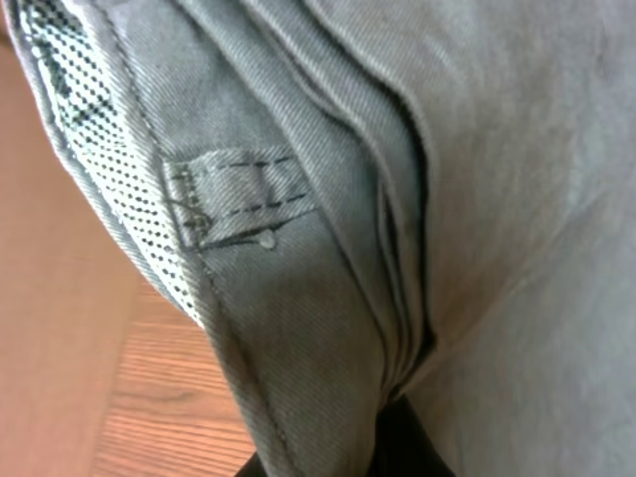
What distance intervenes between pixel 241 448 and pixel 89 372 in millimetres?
175

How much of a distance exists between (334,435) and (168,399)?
14.70 inches

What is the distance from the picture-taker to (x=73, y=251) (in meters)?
0.406

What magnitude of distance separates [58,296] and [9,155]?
0.405ft

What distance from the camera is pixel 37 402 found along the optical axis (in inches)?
15.03

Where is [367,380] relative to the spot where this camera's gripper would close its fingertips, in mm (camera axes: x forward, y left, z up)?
(-22, -2, 9)

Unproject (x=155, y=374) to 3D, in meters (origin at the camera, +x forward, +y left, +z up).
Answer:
(0.412, 0.151, -0.127)

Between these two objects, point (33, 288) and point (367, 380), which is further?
point (33, 288)

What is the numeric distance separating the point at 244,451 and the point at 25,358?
0.200 meters

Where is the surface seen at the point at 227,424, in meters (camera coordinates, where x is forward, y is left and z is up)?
(0.357, 0.074, -0.152)

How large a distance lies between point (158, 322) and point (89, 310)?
6.2 cm

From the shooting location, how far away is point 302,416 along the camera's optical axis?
6.5 cm

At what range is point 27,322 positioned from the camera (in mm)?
375

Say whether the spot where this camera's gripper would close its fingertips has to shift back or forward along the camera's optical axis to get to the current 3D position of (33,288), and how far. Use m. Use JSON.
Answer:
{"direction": "forward", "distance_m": 0.284}

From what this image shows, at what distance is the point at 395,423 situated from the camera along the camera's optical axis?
68mm

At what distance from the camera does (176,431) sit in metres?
0.380

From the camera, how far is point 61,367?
39.8 cm

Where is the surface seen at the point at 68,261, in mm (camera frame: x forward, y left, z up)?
(401, 223, -21)

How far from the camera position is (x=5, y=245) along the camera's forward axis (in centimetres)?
36.2

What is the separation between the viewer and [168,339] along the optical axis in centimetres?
41.6

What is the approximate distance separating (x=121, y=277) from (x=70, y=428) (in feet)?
0.466
